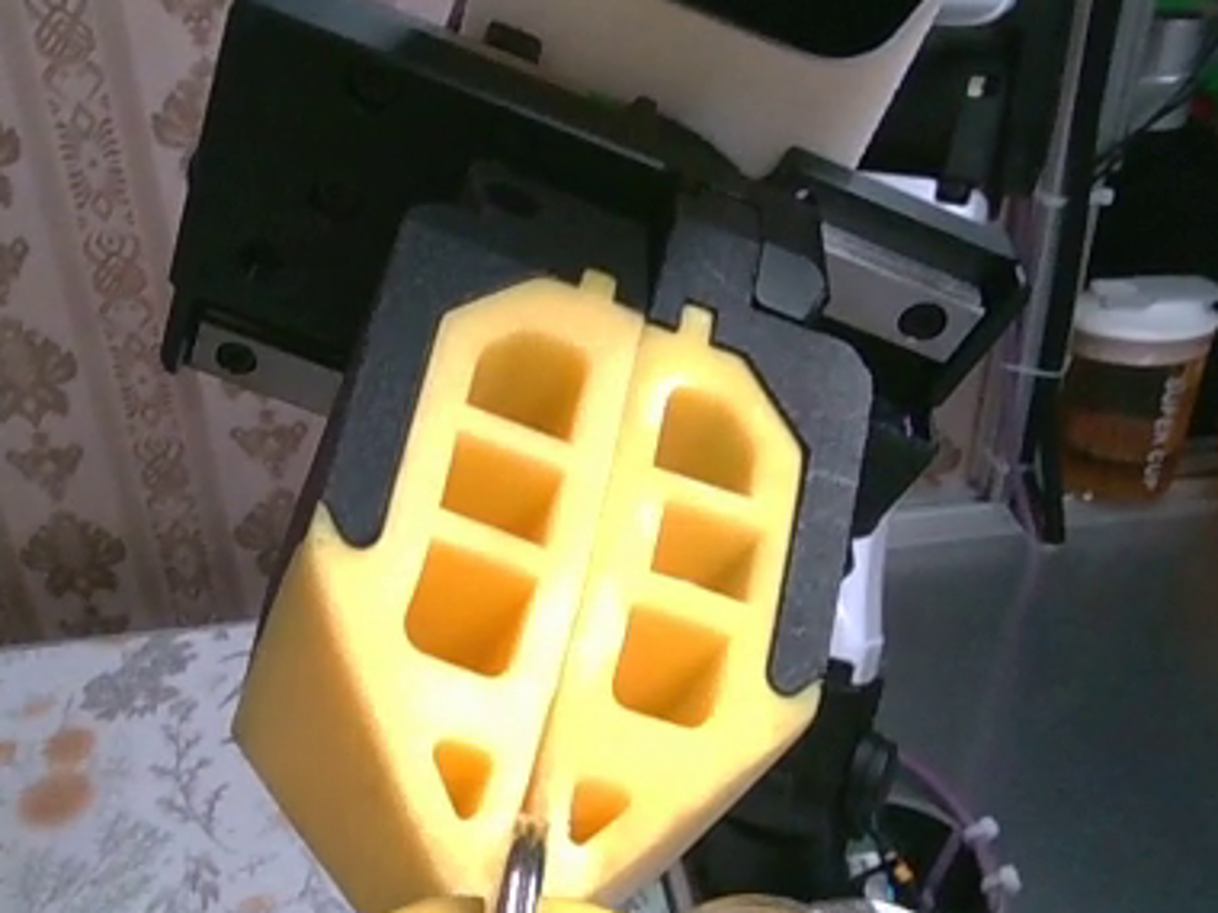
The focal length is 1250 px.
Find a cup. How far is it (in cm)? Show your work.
Position in the image: (1145, 331)
Endpoints: (1116, 497), (1156, 276)
Span in pixels = sqrt((1156 - 1116)^2 + (497 - 276)^2) = 225 px
True span ≈ 14.3 cm
Depth = focal length * true span / span in pixels = 1250 * 14.3 / 225 = 79.4 cm
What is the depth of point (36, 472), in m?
0.79
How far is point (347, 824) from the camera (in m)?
0.11
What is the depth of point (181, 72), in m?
0.67
